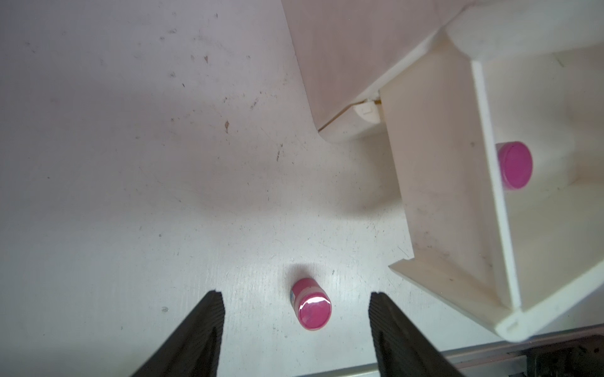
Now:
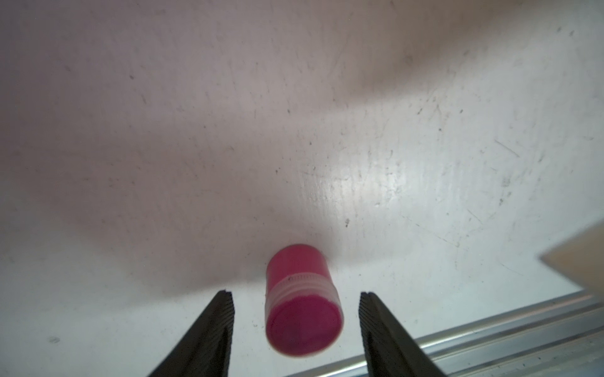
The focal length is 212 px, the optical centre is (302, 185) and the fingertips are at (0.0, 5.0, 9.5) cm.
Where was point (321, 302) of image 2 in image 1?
[323, 301]
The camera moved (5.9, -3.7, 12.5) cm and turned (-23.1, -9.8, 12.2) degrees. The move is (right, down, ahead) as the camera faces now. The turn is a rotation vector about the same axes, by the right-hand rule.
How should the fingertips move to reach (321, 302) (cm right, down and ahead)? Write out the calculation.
Same point in image 1: (323, 301)
Lens distortion: small
Without the rotation = (323, 301) rotated by (23.1, 9.8, -12.2) degrees = (370, 198)
Disparity in y = 198 - 302 = -104 px
Pixels from centre = 198 - 185 = 13 px
Depth = (focal length * move down - pixels from centre * move ahead) / disparity = (212 * (-3.7) - 13 * 12.5) / (-104) = (-784.4 - 162.5) / (-104) = -946.9 / (-104) = 9.1 cm
Right of the camera: about 0.8 cm
Down from the camera: about 4.7 cm
Offset = (right, down, depth) - fingertips = (0.8, 4.7, 9.1) - (0.0, 5.0, 9.5) = (0.8, -0.3, -0.4) cm
Between the fingers? yes
